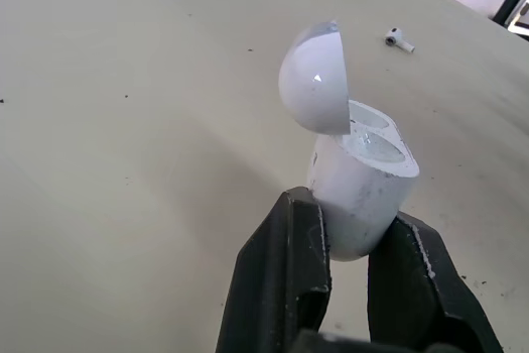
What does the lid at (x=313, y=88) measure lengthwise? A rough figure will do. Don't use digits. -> nineteen millimetres
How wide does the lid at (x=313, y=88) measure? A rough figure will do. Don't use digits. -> twelve millimetres
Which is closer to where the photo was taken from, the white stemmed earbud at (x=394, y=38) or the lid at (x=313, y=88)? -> the lid
